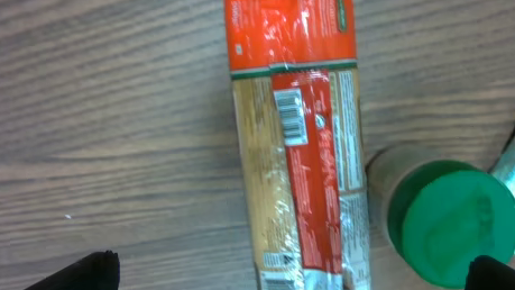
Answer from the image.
pointing line of jaws within 5 centimetres of the green lid
Write 1 for yes and 0 for no. Answer: 0
Find the offset of the small barcode seen at [288, 97] from the fingertip point, expressed in the gripper frame. Roughly is fine. Spell it out. Answer: left by zero centimetres / up by zero centimetres / forward by thirteen centimetres
How much further along its pointing direction must the tool tip go to reach the level of the green lid? Roughly is fine. Spell it out. Answer: eight centimetres
